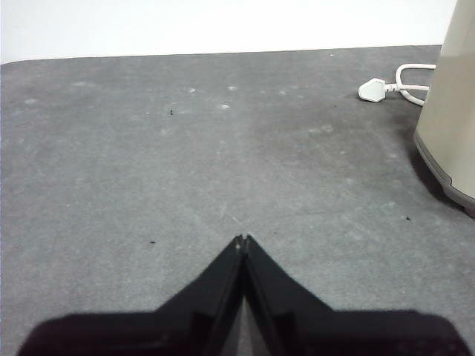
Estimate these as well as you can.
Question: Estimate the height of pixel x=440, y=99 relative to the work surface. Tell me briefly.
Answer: It's 7.5 centimetres up.

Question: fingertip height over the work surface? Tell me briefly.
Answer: The tips are 10.0 centimetres up.

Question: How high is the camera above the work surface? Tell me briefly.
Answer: The camera is at 20.0 centimetres.

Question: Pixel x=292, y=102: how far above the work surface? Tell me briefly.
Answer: It's 0.0 centimetres up.

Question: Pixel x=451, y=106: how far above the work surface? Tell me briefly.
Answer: It's 7.8 centimetres up.

